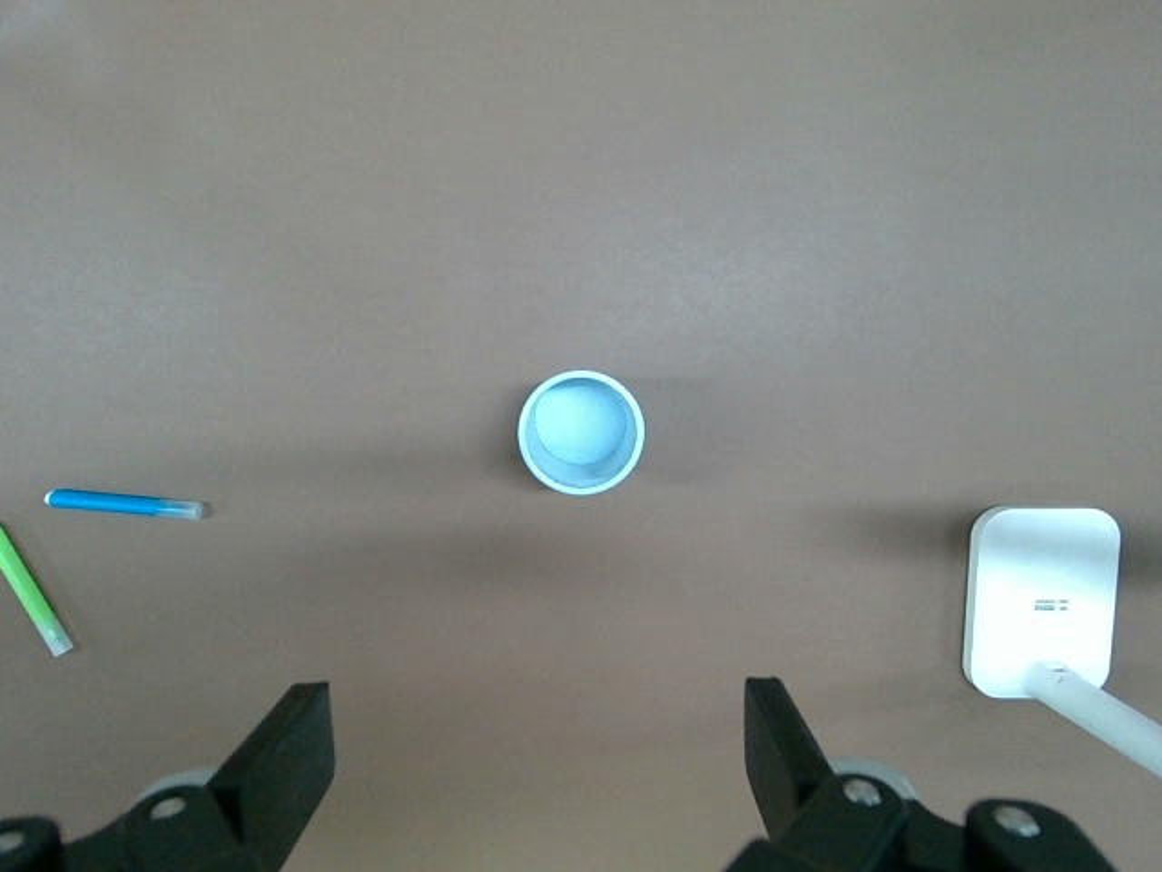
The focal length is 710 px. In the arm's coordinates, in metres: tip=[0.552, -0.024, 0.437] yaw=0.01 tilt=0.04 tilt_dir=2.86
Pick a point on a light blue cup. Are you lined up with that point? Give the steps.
Light blue cup: at (583, 426)
Where the gripper would land: (587, 456)
Error right in the picture ≈ -0.004 m
Error up in the picture ≈ 0.026 m
Picture right, in the arm's axes = (cos(yaw), sin(yaw)) = (cos(0.01), sin(0.01)) = (1.000, 0.010)
Picture up, in the arm's axes = (-sin(yaw), cos(yaw)) = (-0.010, 1.000)
Move = error right × picture right + error up × picture up = -0.004 × (1.000, 0.010) + 0.026 × (-0.010, 1.000) = (-0.004, 0.026) m
New position = tip + move = (0.552, -0.024) + (-0.004, 0.026) = (0.548, 0.002) m
Distance to move = √((-0.004)² + 0.026²) = 0.026 m
Lined up (within 0.02 m)? 0.026 ≥ 0.02, so no
